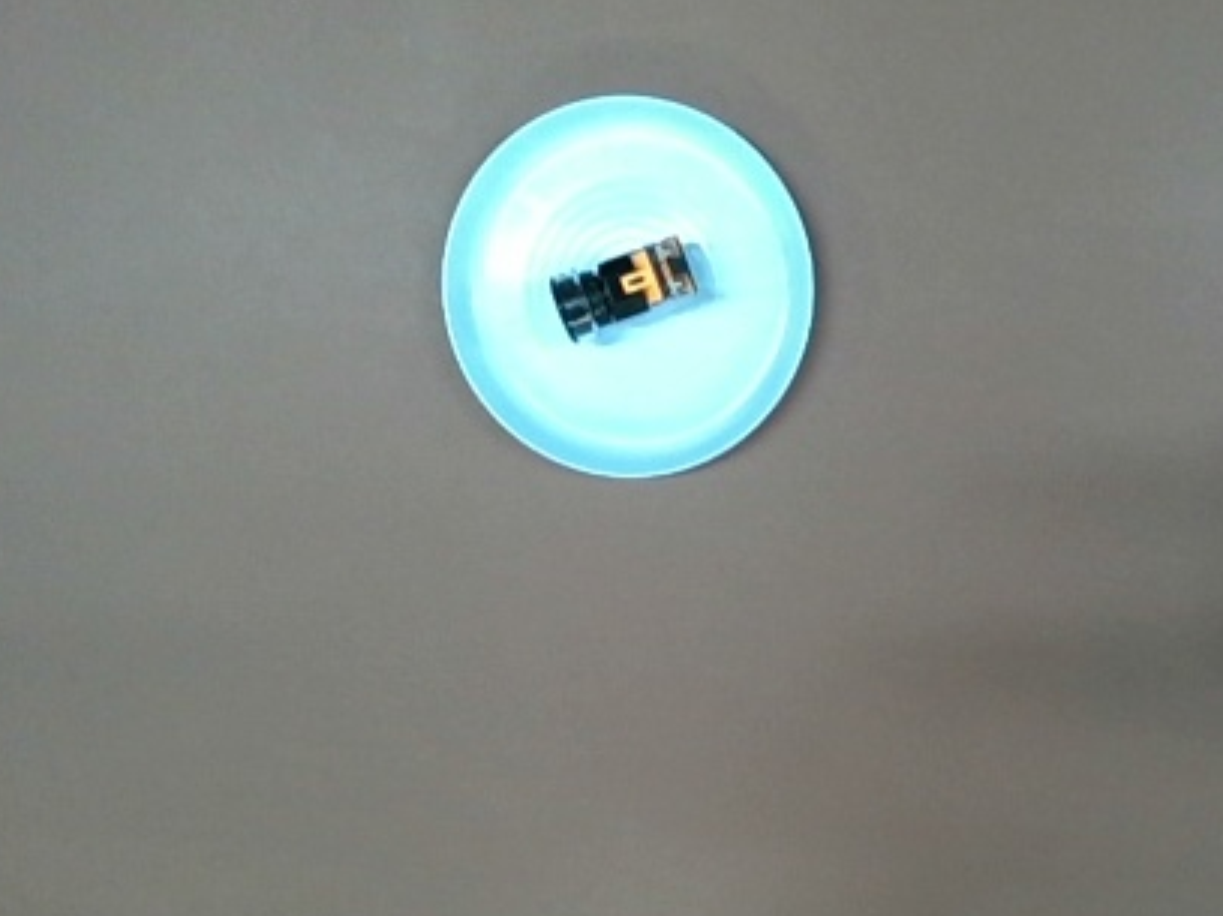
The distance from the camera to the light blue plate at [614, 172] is 574 mm.
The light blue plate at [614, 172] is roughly 185 mm across.
